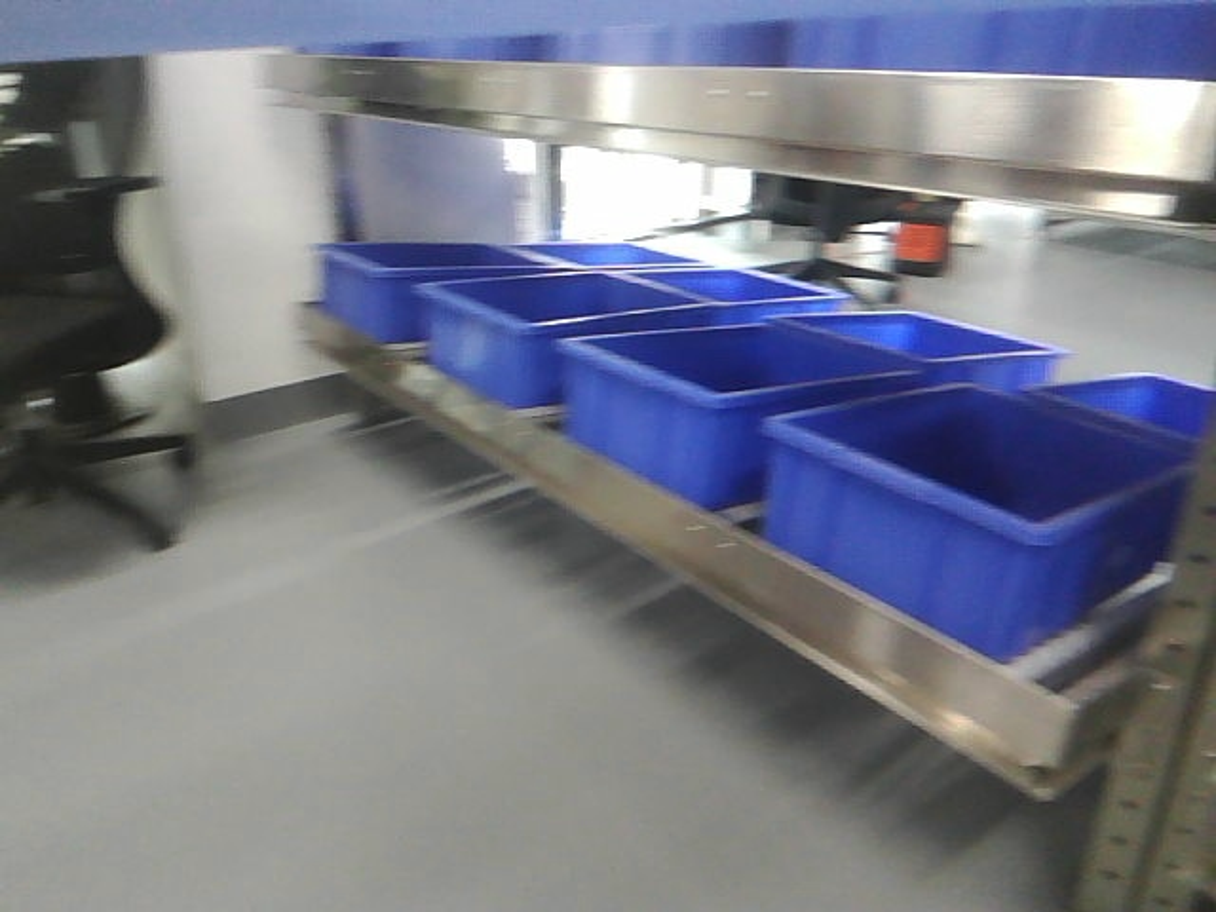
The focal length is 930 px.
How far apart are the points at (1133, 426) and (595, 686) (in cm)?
86.5
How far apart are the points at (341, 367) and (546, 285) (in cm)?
78.0
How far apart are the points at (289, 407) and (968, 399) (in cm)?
172.0
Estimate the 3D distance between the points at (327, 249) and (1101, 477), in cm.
181.5
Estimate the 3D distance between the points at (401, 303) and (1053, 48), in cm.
143.1
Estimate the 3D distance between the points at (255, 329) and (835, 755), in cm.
171.9
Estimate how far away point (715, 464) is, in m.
1.28
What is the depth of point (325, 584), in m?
1.78
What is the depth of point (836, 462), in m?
1.10
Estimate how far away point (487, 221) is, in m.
2.60
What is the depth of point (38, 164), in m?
2.02
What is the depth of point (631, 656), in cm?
154.9
